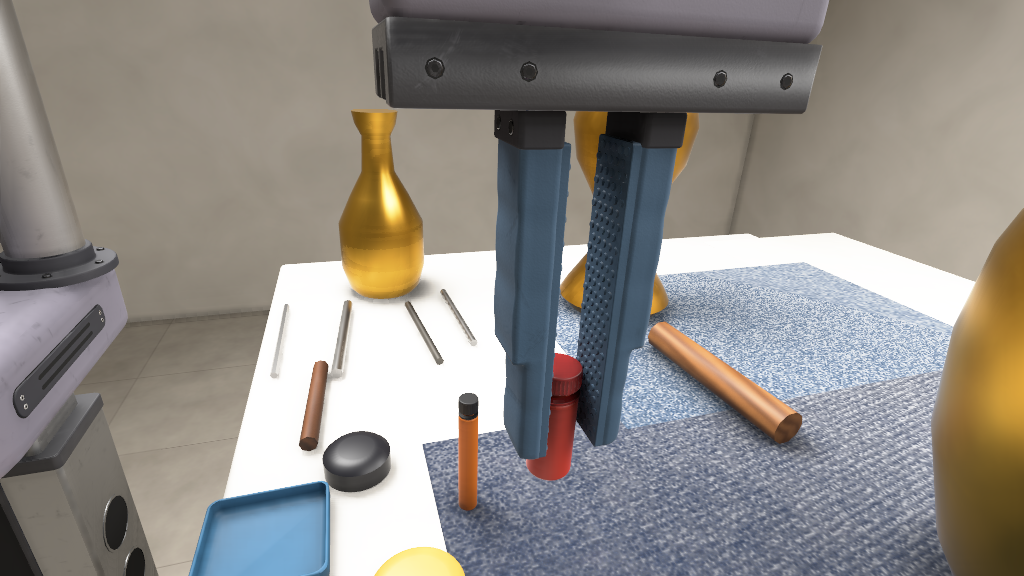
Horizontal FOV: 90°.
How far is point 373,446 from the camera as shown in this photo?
0.535 meters

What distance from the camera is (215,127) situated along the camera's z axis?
2098mm

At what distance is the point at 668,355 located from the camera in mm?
755

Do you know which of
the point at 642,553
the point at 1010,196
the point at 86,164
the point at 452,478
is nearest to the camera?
the point at 642,553

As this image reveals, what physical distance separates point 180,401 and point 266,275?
75.5 centimetres

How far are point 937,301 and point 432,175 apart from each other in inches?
77.16

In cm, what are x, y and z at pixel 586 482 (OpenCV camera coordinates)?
(7.8, 20.3, 53.7)

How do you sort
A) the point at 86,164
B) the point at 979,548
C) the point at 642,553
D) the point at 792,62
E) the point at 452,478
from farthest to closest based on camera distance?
the point at 86,164
the point at 452,478
the point at 642,553
the point at 979,548
the point at 792,62

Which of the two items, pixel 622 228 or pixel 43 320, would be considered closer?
pixel 622 228

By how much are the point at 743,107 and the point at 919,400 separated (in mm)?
760

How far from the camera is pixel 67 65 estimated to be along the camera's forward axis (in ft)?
6.170

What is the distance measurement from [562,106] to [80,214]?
103.41 inches

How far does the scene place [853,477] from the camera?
55.9 centimetres

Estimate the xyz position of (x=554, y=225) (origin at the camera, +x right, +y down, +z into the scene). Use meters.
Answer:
(0.013, -0.020, 0.162)

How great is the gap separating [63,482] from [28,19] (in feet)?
6.999

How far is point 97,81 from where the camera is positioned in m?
1.925

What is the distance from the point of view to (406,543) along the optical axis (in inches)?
18.15

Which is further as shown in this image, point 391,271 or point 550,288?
point 391,271

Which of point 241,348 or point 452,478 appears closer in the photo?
point 452,478

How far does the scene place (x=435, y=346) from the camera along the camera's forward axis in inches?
30.02

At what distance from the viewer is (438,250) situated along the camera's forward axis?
2600 mm

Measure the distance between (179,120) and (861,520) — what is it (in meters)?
2.449

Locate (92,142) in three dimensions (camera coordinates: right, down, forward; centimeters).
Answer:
(-163.0, -56.5, 199.3)
